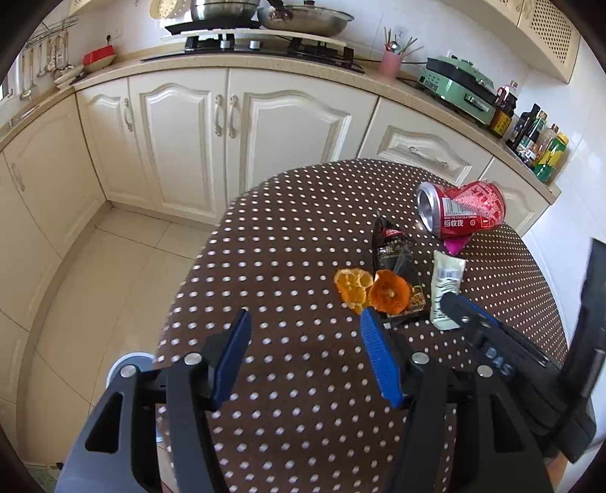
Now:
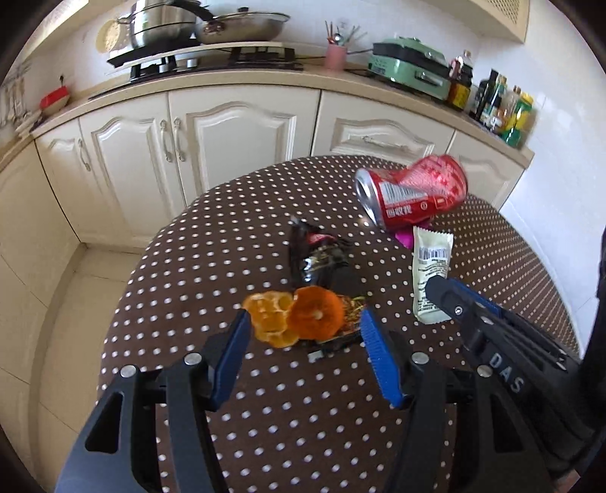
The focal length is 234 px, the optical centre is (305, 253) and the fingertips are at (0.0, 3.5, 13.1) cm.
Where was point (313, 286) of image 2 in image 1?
[387, 270]
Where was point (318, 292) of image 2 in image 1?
[391, 275]
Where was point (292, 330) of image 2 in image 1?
[372, 302]
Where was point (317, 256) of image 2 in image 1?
[393, 247]
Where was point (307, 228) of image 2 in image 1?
[384, 223]
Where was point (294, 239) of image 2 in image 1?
[375, 229]
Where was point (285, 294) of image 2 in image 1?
[367, 273]
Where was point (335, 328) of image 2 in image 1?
[402, 306]
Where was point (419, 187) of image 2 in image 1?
[469, 207]
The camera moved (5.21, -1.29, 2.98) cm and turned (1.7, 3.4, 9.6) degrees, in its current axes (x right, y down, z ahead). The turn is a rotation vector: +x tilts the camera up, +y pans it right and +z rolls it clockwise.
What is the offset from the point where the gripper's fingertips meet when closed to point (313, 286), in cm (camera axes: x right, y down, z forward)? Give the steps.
Match in image 1: (387, 270)
Lens distortion: too large to triangulate
Estimated depth: about 15.5 cm
Right of the camera = (x - centre x) * depth / focal length = (313 - 305) * 15.5 / 234 = 0.5 cm
Down from the camera = (y - centre y) * depth / focal length = (286 - 253) * 15.5 / 234 = 2.2 cm
From the fingertips = (right, down, depth) - fingertips = (0.5, 2.2, 15.5) - (0.0, 3.5, 13.1) = (0.5, -1.3, 2.4) cm
If I closed now, would that point be between the fingertips? no
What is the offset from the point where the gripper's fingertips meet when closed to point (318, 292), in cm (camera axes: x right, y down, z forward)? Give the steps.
Match in image 1: (391, 275)
Lens distortion: too large to triangulate
Estimated depth: about 14.8 cm
Right of the camera = (x - centre x) * depth / focal length = (318 - 305) * 14.8 / 234 = 0.8 cm
Down from the camera = (y - centre y) * depth / focal length = (292 - 253) * 14.8 / 234 = 2.5 cm
From the fingertips = (right, down, depth) - fingertips = (0.8, 2.5, 14.8) - (0.0, 3.5, 13.1) = (0.8, -1.0, 1.7) cm
If I closed now, would that point be between the fingertips? no
